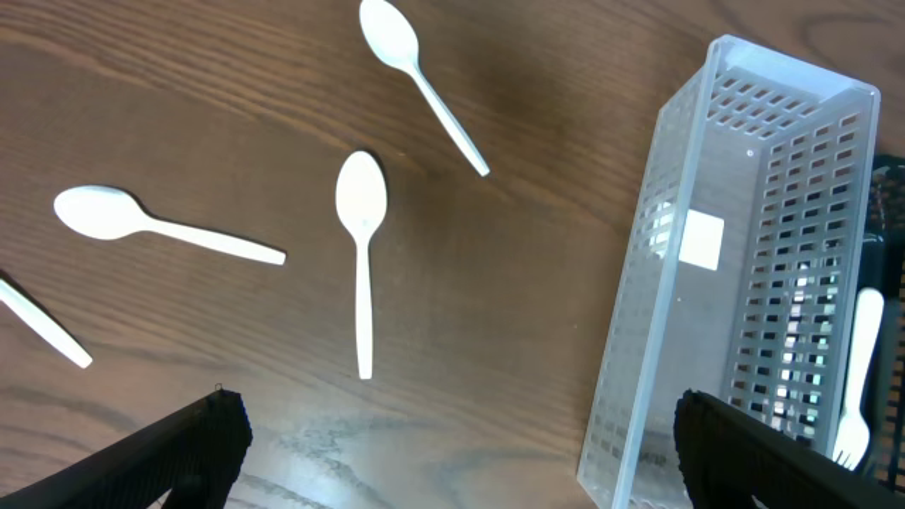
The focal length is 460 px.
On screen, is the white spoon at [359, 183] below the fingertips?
No
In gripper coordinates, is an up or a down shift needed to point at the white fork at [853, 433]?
Down
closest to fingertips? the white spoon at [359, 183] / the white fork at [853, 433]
The white spoon
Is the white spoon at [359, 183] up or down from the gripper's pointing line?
Down
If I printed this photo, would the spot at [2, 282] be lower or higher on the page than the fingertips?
Higher
